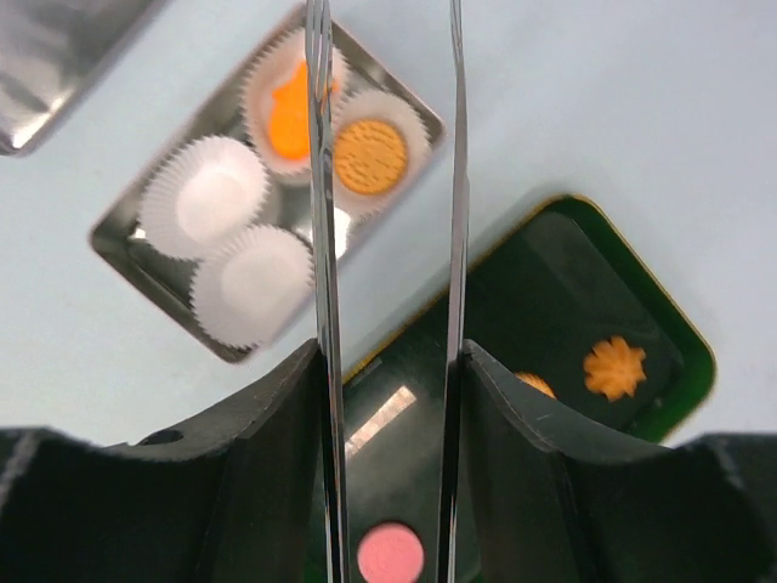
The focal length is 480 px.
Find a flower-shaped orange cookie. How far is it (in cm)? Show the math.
Position in the image: (613, 363)
Opposite edges: (589, 354), (638, 383)
Apparent size = sqrt((638 - 589)**2 + (383 - 354)**2) = 57 px
True size ~ 3.9 cm
Depth = focal length * true size / apparent size = 480 * 3.9 / 57 = 32.8 cm
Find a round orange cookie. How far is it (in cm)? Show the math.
Position in the image: (370, 151)
Opposite edges: (370, 119), (370, 194)
Apparent size = 194 - 119 = 75 px
True size ~ 4.8 cm
Depth = focal length * true size / apparent size = 480 * 4.8 / 75 = 30.7 cm
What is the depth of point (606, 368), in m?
0.329
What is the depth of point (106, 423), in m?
0.310
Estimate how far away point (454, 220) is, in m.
0.326
